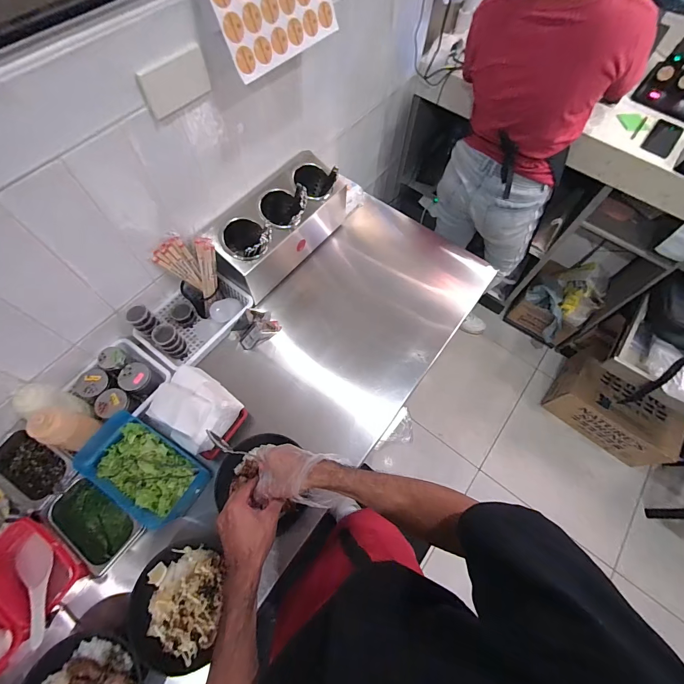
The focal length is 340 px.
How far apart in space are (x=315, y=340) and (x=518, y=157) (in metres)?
0.77

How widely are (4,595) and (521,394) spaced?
178.8 cm

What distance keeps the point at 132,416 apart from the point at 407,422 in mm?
758

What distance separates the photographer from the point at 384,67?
1026 millimetres

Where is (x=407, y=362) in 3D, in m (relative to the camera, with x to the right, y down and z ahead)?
(0.165, 0.053, 0.867)

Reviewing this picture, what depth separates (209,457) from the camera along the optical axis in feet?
2.39

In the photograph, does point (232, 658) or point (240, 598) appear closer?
point (232, 658)

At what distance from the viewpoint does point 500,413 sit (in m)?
1.62

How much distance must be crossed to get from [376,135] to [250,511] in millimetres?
1238

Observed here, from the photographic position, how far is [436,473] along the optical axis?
156.5 centimetres

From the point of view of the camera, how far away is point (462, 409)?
63.43 inches

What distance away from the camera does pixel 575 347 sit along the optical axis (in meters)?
1.68

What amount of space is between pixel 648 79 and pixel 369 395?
1.35 meters

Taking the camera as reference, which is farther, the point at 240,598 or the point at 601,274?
the point at 601,274

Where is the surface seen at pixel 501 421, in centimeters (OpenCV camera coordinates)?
(75.0, 37.6, 161.8)

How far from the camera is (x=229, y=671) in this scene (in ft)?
1.35

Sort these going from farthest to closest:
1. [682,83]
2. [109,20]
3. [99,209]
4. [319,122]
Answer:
[682,83] → [319,122] → [99,209] → [109,20]

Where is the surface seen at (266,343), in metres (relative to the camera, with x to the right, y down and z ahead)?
(-0.193, 0.004, 0.878)

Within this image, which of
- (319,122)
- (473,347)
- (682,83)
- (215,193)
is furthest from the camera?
(473,347)

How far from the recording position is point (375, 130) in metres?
1.19

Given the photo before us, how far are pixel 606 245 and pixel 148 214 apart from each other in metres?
1.80

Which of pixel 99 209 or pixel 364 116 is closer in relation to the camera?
pixel 99 209

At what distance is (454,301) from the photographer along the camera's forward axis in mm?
1408
